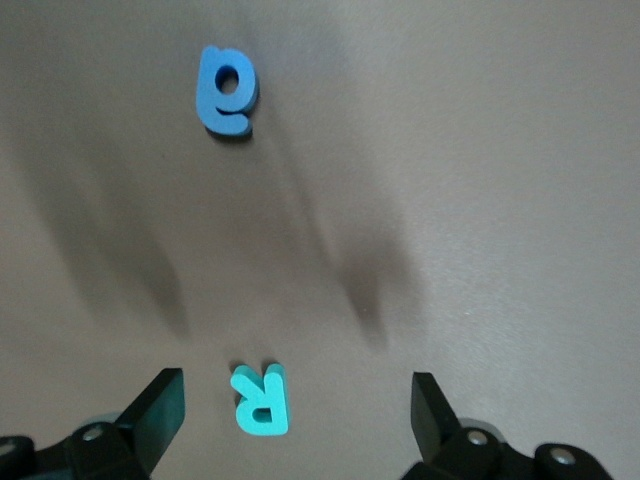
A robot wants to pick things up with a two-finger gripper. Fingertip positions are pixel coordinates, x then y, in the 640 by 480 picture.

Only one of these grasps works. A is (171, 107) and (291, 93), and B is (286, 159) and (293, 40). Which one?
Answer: A

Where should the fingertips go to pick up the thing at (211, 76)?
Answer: [[175, 89], [284, 99]]

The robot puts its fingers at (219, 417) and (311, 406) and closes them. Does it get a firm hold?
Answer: Yes

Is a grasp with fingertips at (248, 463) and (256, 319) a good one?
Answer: Yes

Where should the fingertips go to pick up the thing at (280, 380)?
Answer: [[215, 396], [310, 396]]

